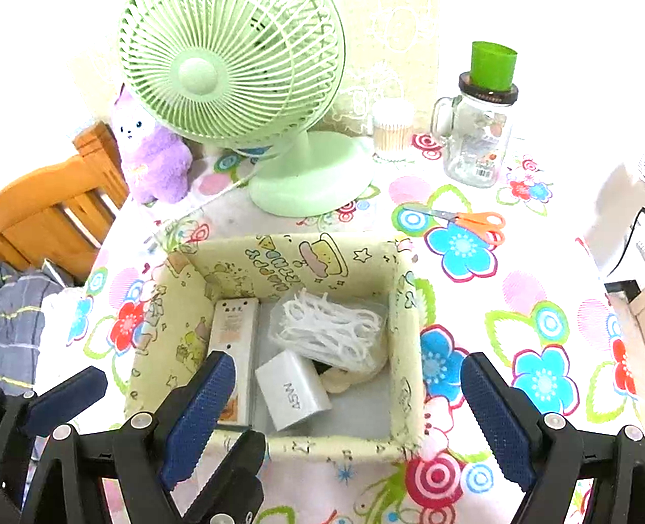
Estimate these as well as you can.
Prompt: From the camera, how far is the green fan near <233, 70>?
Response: 19.4 centimeters.

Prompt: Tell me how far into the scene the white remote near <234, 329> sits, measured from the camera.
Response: 27.6 centimeters.

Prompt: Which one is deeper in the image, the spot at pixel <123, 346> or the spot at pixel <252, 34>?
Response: The spot at pixel <123, 346>.

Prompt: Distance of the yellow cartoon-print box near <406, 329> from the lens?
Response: 18.1 centimeters.

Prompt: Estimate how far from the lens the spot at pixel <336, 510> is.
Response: 19.4 centimeters.

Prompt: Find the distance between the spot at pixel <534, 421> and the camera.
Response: 6.2 centimeters.

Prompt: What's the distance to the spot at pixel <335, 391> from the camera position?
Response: 24.0 centimeters.

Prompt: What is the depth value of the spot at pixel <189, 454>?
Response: 7.1 centimeters.

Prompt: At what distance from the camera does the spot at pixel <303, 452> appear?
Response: 14.4 centimeters.

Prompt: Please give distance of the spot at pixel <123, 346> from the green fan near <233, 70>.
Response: 32.2 centimeters.

